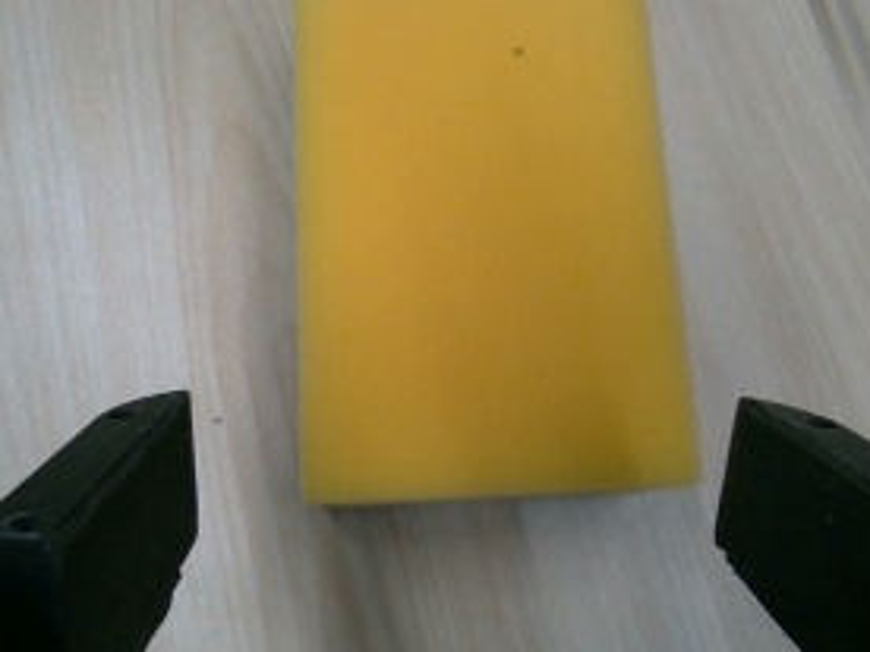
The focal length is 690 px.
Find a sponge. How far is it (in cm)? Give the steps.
Pixel: (490, 244)
Edge pixels: (301, 253), (672, 247)
Size in pixels = √((672 - 301)² + (253 - 247)²) = 371 px
Real size ≈ 6.7 cm
Distance from the camera = focal length × real size / size in pixels = 690 × 6.7 / 371 = 12.5 cm
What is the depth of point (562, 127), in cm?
12.7
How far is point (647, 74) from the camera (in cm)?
13.1
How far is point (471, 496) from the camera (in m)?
0.12
